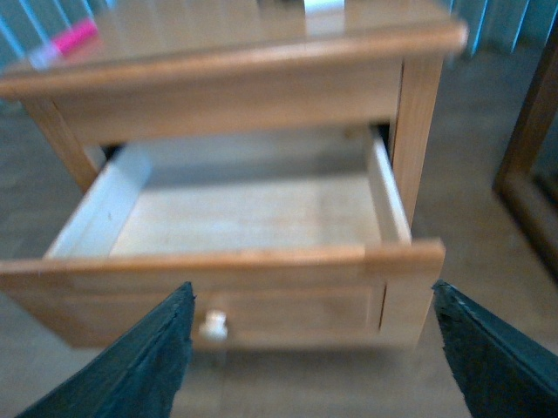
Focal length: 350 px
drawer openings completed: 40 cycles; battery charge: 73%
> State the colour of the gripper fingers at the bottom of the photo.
Black
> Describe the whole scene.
A wooden table stands on a greyish-brown floor with its wide drawer pulled open, and the drawer looks empty. A pink object lies on the tabletop near the left, and two dark gripper fingers reach in from the bottom corners.
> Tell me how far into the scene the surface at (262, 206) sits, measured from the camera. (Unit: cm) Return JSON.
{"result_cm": 45.2}
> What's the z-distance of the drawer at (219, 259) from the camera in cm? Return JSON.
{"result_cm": 25.4}
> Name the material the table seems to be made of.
Wood
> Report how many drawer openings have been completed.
40 cycles
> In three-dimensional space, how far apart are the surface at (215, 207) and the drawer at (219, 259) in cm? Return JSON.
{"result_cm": 21.7}
